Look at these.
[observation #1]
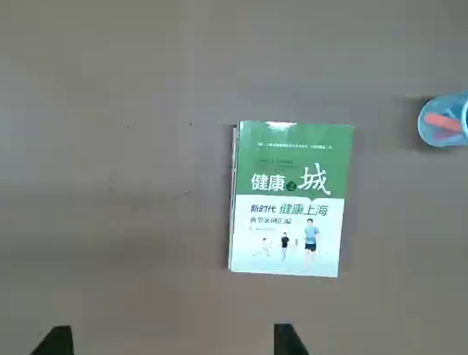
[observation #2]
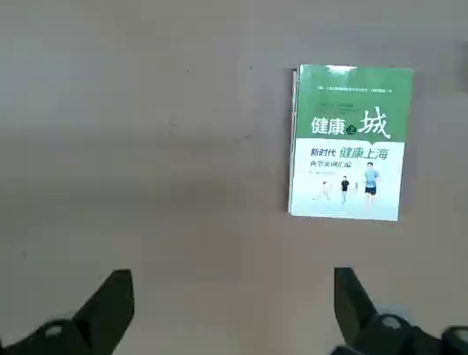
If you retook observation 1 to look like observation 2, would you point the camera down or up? down
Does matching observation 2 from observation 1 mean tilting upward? no
